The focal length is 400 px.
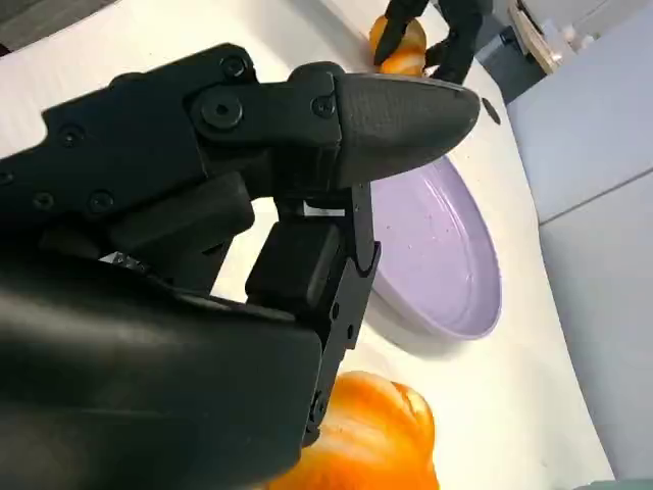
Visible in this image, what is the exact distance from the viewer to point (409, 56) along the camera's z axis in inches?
16.45

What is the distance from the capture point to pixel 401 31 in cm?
40.7
